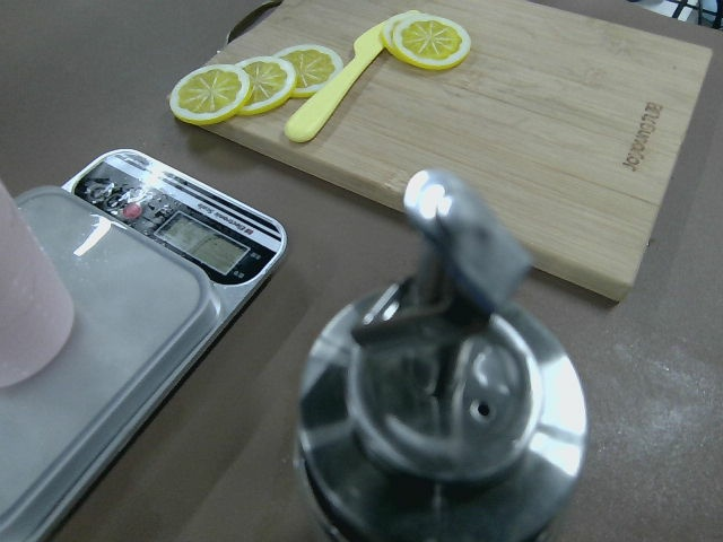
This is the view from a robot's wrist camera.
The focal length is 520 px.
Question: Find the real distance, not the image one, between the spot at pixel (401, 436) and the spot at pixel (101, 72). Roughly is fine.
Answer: 17 inches

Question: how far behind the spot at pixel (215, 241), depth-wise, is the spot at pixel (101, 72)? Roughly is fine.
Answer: 5 inches

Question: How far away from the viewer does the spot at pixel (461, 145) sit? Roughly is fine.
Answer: 13 inches

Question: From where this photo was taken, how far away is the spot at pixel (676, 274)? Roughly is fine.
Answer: 12 inches

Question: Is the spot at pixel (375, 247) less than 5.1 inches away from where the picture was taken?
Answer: no

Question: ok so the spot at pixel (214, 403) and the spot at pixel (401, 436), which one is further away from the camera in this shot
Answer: the spot at pixel (214, 403)

